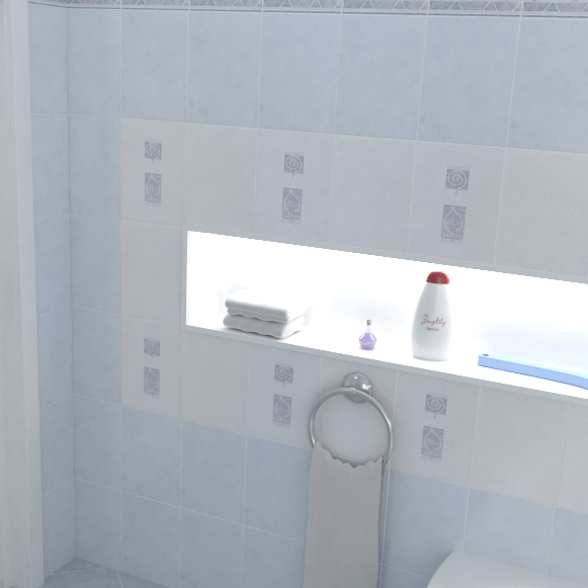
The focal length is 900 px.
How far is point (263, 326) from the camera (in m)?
2.940
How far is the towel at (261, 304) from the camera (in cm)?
295.4
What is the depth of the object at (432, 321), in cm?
272.7
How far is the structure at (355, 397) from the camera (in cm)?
277.9
